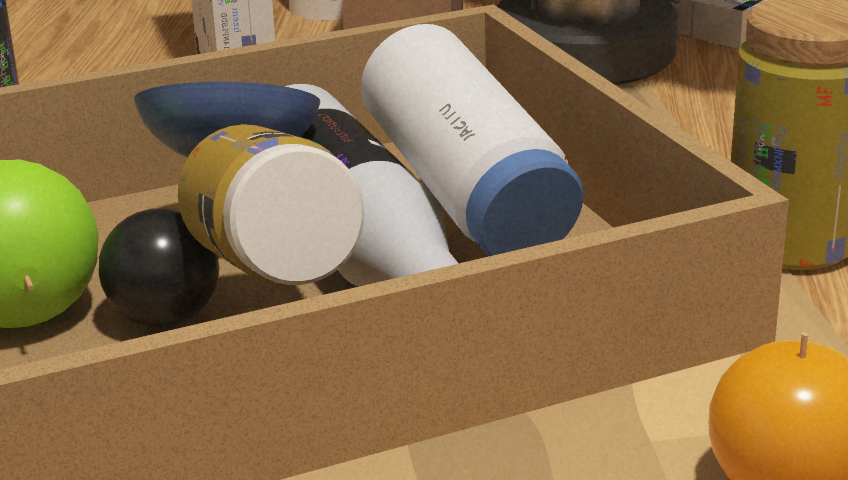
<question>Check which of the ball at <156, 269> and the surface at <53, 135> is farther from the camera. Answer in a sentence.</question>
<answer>Depth comparison of the ball at <156, 269> and the surface at <53, 135>: the farther is the surface at <53, 135>.</answer>
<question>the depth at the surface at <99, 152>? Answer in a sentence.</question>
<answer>The camera is separated from the surface at <99, 152> by 83.9 cm.</answer>
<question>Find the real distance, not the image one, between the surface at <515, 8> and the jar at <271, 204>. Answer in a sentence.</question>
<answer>In the real scene, the surface at <515, 8> and the jar at <271, 204> are separated by 44.8 cm, point to point.</answer>
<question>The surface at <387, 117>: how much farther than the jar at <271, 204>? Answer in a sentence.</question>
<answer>The offset in depth of the surface at <387, 117> relative to the jar at <271, 204> is 13.5 cm.</answer>
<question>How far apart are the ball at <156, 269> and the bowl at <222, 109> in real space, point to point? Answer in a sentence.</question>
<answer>The segment joining the ball at <156, 269> and the bowl at <222, 109> has a length of 8.6 cm.</answer>
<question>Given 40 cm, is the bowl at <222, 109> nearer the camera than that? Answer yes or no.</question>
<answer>No.</answer>
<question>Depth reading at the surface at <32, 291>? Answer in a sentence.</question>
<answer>The camera sees the surface at <32, 291> at a depth of 69.2 cm.</answer>
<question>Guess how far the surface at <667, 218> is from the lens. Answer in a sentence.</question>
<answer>Along the camera's viewing axis, the surface at <667, 218> is 65.4 cm out.</answer>
